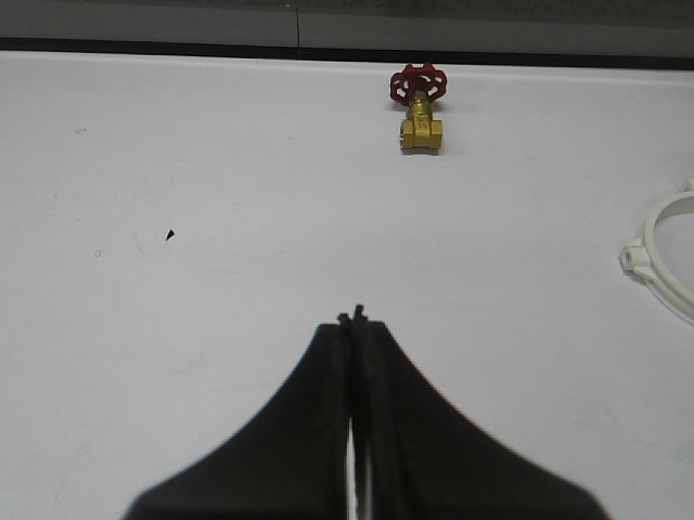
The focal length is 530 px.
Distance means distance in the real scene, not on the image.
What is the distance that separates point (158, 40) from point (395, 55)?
247 millimetres

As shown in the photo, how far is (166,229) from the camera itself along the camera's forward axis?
41.3cm

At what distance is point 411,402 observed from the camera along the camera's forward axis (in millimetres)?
85

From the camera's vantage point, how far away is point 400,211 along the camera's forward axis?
0.429m

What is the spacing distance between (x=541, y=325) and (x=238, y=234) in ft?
0.759

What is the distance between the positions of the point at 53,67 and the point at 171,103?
13.7 centimetres

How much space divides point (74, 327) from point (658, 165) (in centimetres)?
48.4

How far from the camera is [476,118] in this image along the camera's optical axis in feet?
1.649

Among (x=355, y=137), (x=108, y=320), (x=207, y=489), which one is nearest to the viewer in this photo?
(x=207, y=489)

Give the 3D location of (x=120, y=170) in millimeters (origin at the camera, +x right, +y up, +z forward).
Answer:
(-191, 55, 450)

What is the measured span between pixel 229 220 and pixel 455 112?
9.44 inches

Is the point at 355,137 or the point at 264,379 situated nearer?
the point at 264,379

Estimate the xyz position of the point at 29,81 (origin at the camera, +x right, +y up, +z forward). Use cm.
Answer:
(-30.9, 15.0, 52.1)

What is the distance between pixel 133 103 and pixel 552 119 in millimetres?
394

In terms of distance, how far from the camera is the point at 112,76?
20.80 inches

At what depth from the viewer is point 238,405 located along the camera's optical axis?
0.328 m

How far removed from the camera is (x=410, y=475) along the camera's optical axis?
0.065 metres

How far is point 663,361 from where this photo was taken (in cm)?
35.2

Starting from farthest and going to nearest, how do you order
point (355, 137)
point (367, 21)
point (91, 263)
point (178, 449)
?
point (367, 21) → point (355, 137) → point (91, 263) → point (178, 449)

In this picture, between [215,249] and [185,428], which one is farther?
[215,249]

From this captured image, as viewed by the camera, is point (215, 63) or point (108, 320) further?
point (215, 63)

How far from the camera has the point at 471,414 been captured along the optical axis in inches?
12.94

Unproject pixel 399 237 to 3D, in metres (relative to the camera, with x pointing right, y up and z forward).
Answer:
(0.040, -0.001, 0.413)
